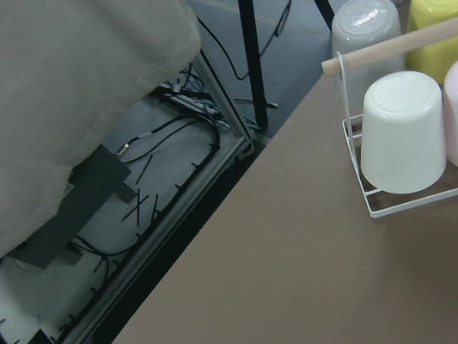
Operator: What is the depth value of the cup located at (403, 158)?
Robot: 32.0 centimeters
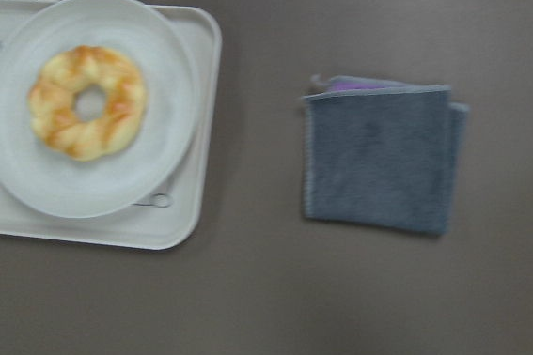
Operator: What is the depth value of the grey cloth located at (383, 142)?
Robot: 37.8 centimeters
